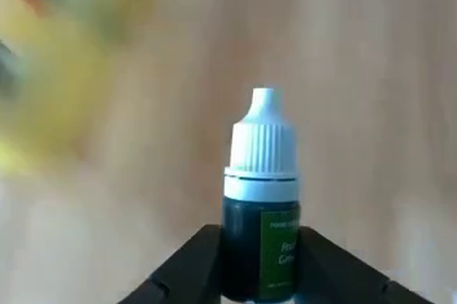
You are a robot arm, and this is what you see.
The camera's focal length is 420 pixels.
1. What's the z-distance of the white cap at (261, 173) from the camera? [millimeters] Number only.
93
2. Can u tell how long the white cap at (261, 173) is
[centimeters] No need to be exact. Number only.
3
